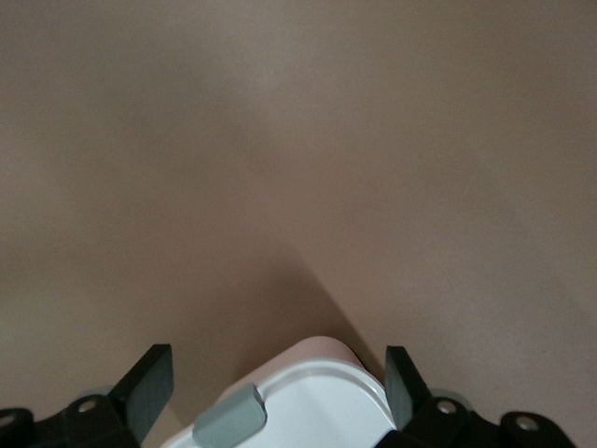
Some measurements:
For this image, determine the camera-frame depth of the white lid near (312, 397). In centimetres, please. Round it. 29
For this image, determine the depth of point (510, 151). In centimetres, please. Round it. 40
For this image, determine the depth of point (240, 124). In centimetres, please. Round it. 43
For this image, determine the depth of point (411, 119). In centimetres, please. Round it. 41
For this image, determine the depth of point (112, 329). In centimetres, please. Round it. 48
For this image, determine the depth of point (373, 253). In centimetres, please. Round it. 43
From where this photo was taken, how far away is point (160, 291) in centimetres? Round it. 46
